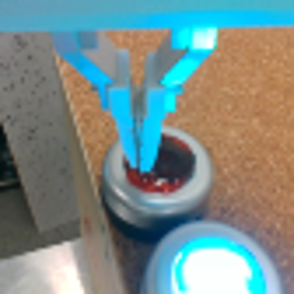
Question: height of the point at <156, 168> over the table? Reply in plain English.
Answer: The point at <156, 168> is 1.6 inches above the table.

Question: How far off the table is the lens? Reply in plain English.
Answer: The lens's height over the table is 8.3 inches.

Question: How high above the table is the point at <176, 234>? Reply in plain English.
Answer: Relative to the table, the height of the point at <176, 234> is 1.6 inches.

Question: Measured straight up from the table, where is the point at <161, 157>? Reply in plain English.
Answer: The point at <161, 157> is 1.6 inches above the table.

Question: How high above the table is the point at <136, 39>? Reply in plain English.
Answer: Relative to the table, the height of the point at <136, 39> is 0.0 inches.

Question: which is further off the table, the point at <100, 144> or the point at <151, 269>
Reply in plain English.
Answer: The one that's higher is the point at <151, 269>.

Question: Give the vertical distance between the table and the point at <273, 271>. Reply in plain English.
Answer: Relative to the table, the height of the point at <273, 271> is 1.5 inches.

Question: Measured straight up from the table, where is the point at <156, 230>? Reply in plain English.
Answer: Measured up from the table, the point at <156, 230> is at 0.8 inches.

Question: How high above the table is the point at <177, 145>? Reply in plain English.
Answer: Measured up from the table, the point at <177, 145> is at 1.6 inches.

